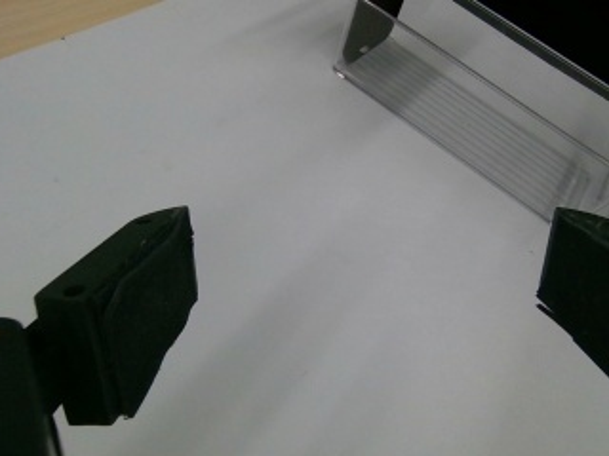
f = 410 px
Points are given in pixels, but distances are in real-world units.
Determine the distance from the spot at pixel (461,375) to the spot at pixel (96,297).
About 0.236 m apart.
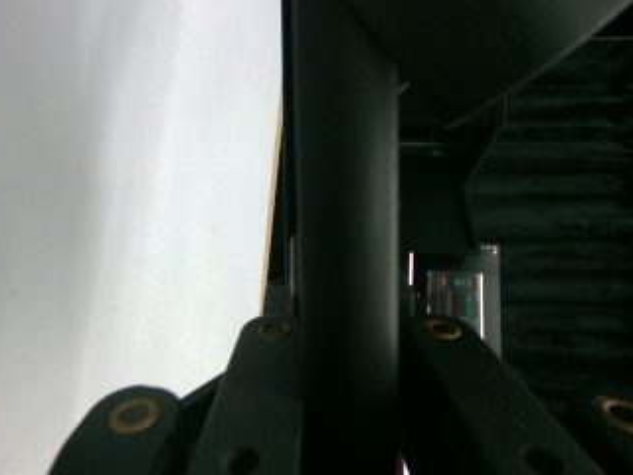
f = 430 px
Determine the distance from the spot at pixel (592,171) to the case at pixel (345,198).
About 2.591 m apart.
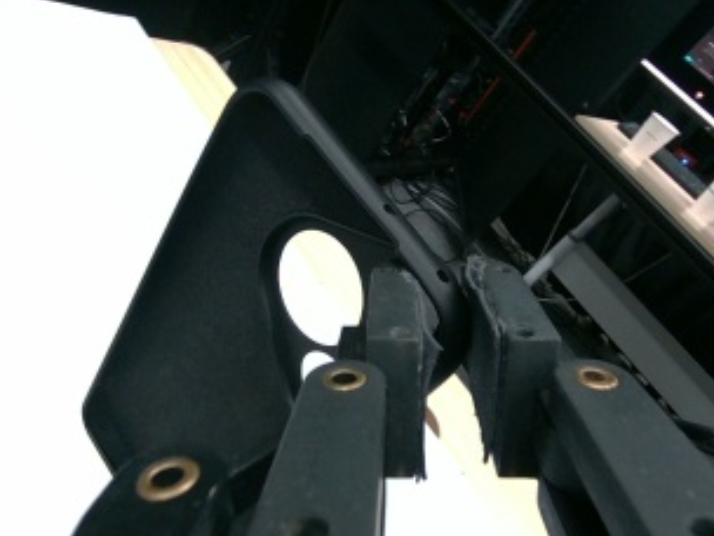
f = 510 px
Determine the distance from the spot at pixel (480,189) to the spot at pixel (332,295).
About 1.472 m apart.
